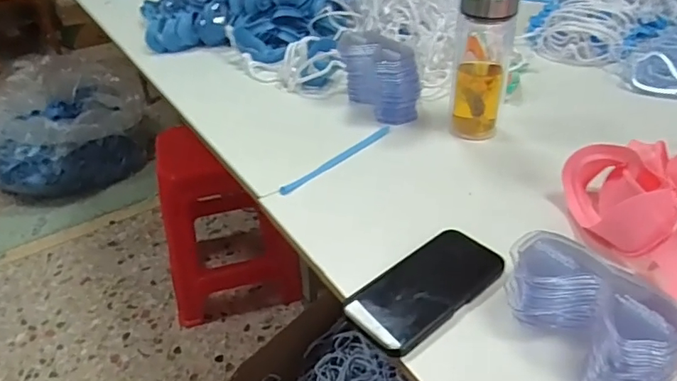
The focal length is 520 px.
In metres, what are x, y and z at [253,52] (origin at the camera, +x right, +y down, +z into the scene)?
(-0.170, -0.277, 1.047)

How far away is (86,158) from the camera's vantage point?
2039 mm

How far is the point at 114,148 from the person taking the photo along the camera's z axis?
2123mm

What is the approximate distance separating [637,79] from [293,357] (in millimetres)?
873

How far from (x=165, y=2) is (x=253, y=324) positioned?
887 mm

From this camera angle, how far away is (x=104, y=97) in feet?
7.37

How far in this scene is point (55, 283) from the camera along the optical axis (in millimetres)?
1685

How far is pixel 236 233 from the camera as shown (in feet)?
6.11

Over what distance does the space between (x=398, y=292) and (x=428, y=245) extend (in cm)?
7.5

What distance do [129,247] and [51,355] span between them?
1.480ft

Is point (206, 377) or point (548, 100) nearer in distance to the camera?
point (548, 100)

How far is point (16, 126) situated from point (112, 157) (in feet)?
1.19

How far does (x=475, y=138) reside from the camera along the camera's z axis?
2.489 feet

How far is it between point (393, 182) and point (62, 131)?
171.7cm

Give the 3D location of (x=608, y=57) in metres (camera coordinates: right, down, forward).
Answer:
(0.507, -0.249, 0.961)

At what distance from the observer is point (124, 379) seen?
1.38 m

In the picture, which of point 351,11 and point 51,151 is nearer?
point 351,11

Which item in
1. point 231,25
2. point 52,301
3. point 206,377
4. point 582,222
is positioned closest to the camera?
point 582,222

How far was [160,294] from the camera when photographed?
1.63m

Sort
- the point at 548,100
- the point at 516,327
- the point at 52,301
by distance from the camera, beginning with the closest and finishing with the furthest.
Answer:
the point at 516,327
the point at 548,100
the point at 52,301

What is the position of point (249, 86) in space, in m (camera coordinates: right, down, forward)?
(-0.162, -0.190, 0.954)

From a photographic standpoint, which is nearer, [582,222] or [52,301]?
[582,222]

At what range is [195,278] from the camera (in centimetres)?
147.8
